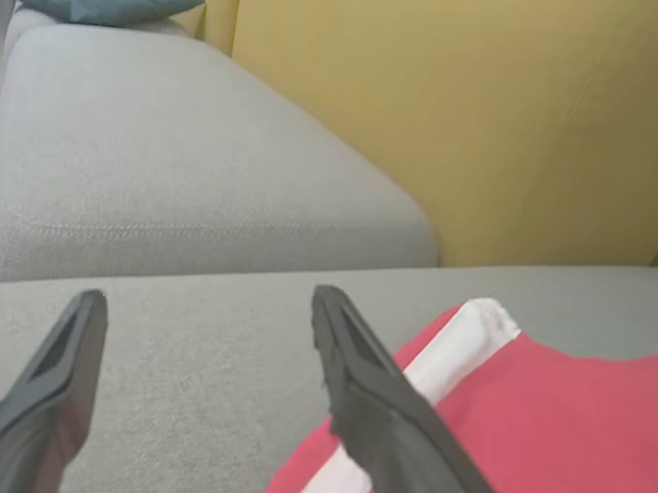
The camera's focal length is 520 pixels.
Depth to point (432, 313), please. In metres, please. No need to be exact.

0.43 metres.

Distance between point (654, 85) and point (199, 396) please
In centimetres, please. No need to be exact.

61 centimetres.

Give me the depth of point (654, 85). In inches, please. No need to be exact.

26 inches.

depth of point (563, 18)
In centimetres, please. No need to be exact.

65 centimetres.

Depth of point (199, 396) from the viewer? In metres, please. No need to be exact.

0.28 metres.

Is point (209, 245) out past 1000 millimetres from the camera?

No.

